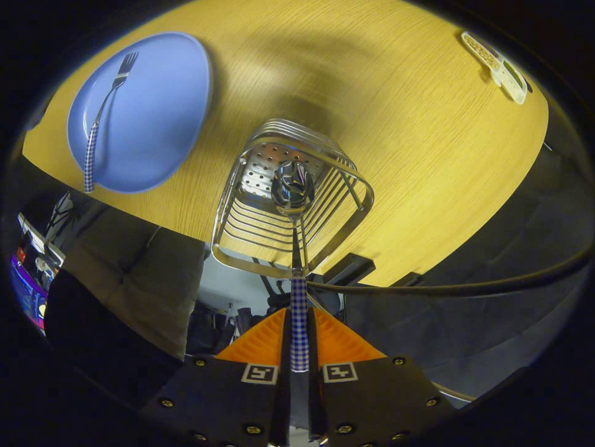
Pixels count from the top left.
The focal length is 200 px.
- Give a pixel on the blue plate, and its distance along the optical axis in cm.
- column 159, row 112, 13.1 cm
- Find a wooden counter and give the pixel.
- column 427, row 143
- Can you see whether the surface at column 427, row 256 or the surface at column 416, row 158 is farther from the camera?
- the surface at column 427, row 256
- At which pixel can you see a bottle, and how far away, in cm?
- I can't answer that: there isn't a bottle in the photo.
